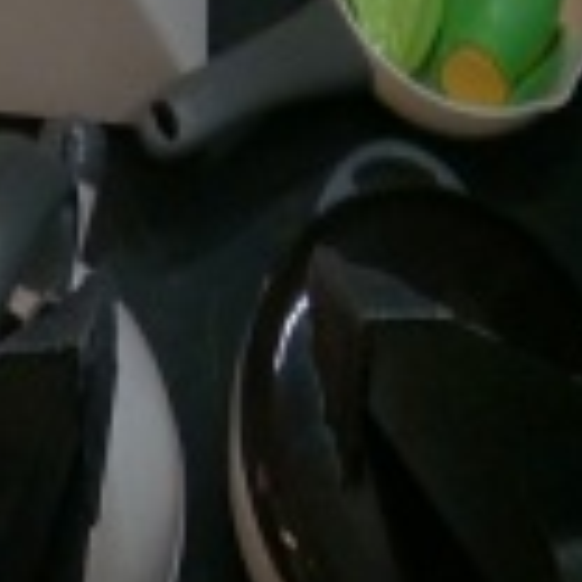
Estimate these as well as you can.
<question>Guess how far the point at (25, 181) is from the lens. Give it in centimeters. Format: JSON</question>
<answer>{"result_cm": 19.0}</answer>
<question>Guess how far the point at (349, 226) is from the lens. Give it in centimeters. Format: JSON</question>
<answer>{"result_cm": 26.9}</answer>
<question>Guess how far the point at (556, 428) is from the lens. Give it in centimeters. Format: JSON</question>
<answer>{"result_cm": 9.3}</answer>
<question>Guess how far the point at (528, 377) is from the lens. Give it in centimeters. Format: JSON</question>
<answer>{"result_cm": 10.3}</answer>
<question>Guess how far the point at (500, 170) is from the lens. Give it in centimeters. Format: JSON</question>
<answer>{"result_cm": 36.0}</answer>
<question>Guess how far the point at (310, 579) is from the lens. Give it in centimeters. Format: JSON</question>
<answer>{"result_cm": 23.7}</answer>
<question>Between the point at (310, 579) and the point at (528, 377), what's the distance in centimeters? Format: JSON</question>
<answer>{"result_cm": 14.5}</answer>
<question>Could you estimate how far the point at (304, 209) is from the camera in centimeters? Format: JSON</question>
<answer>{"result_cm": 33.5}</answer>
